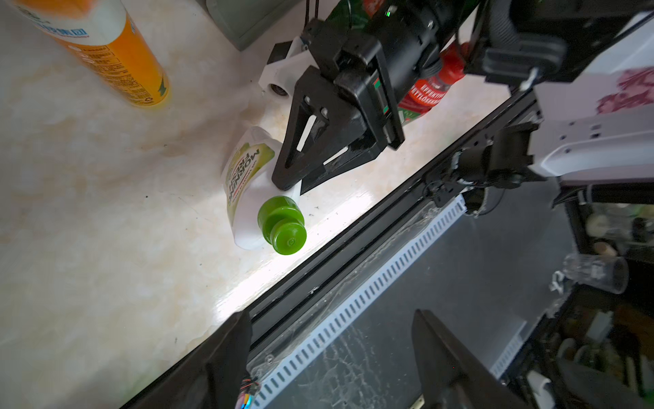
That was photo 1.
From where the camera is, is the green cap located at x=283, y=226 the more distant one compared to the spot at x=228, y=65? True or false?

false

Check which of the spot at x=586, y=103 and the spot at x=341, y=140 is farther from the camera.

the spot at x=586, y=103

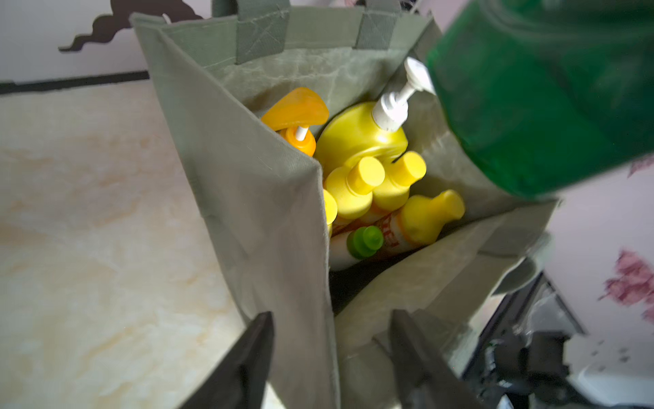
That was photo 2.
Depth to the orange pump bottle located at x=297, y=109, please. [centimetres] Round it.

17 centimetres

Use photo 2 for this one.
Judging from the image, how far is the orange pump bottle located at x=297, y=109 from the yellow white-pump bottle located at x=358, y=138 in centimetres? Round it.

11 centimetres

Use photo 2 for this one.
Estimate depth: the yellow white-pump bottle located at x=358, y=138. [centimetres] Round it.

26 centimetres

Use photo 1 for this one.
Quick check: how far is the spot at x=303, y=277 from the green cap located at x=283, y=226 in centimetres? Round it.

24 centimetres

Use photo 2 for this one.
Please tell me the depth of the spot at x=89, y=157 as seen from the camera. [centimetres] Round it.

33 centimetres

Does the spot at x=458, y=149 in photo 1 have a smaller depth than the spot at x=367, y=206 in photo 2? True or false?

false

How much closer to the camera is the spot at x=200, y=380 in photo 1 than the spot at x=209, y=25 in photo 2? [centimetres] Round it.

7 centimetres

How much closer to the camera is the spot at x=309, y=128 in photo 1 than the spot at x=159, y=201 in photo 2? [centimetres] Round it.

15 centimetres

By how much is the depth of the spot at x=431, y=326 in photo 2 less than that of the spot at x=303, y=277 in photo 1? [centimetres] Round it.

24 centimetres

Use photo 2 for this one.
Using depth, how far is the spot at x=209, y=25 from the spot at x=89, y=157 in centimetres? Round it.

34 centimetres

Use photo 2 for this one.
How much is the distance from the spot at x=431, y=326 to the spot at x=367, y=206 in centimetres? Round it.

13 centimetres

